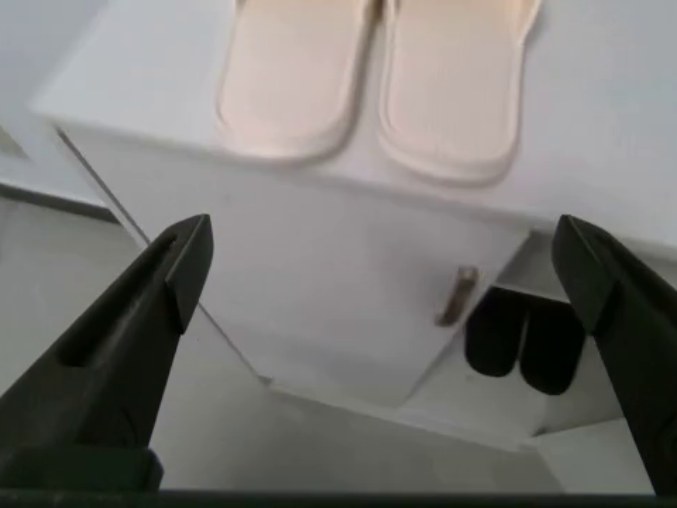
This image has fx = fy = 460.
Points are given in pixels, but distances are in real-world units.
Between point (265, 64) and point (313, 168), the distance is 0.070 m.
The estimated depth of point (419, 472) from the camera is 0.827 m.
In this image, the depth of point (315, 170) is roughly 0.258 m.
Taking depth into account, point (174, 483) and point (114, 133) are 0.749 m apart.
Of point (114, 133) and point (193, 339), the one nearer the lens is point (114, 133).
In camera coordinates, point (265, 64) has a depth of 0.269 m.
